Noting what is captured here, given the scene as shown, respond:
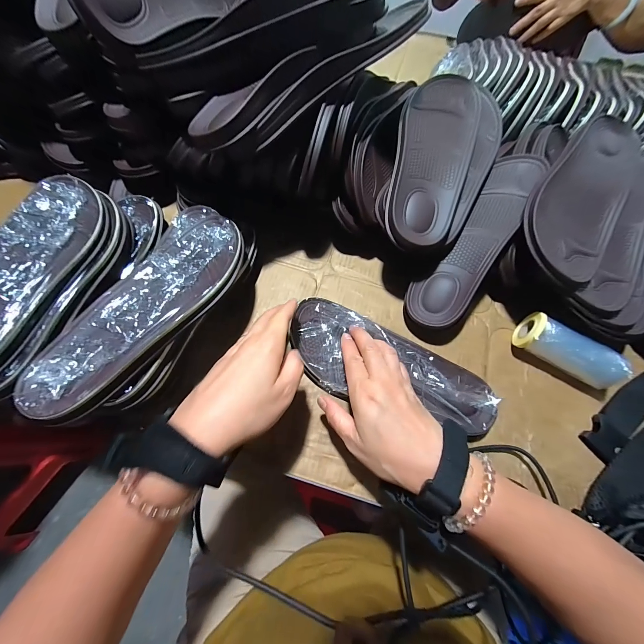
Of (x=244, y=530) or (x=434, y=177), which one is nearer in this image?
(x=434, y=177)

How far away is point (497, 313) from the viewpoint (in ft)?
1.25

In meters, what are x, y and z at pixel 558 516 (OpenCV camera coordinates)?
(0.182, 0.150, 0.213)

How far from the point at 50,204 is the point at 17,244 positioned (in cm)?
6.1

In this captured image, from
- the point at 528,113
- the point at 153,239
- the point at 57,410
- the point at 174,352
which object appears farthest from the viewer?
the point at 528,113

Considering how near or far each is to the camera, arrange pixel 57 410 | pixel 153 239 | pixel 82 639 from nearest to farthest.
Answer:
pixel 82 639 < pixel 57 410 < pixel 153 239

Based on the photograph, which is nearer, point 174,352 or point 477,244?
point 174,352

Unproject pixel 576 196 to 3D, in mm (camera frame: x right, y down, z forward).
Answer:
(296, -146, 322)

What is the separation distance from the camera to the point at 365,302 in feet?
1.24

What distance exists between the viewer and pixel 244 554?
1.217 feet

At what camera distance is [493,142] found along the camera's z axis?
1.190 feet

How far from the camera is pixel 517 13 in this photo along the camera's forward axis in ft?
1.98

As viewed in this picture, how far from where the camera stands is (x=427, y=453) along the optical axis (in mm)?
222

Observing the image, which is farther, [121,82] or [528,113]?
[528,113]

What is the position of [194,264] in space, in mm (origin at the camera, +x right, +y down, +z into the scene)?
(-144, -64, 311)

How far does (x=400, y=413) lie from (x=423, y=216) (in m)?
0.22

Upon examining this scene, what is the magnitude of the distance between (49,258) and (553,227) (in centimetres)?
55.0

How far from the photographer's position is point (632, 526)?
25.9cm

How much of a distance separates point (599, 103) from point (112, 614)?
2.613ft

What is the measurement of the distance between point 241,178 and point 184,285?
0.520 ft

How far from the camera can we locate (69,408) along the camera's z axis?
0.738 ft

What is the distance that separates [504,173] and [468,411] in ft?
1.03

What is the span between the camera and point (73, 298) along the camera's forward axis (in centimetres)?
29.0
